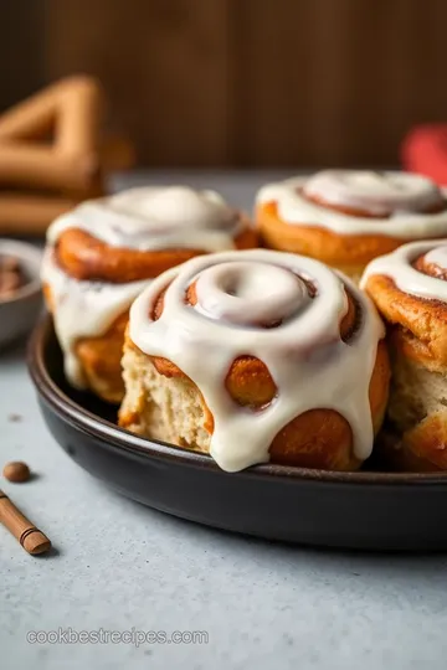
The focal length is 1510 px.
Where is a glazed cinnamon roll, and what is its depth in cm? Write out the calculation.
Location: (256, 361)
Edges: (127, 341), (388, 384)
Size in pixels = sqrt((388 - 127)**2 + (384 - 341)**2) = 265 px
Physical size ~ 8.3 cm
Depth = focal length * physical size / size in pixels = 1510 * 8.3 / 265 = 47.3 cm
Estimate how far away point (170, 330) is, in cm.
47.4
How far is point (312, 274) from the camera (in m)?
0.50
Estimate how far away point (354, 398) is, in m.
0.47
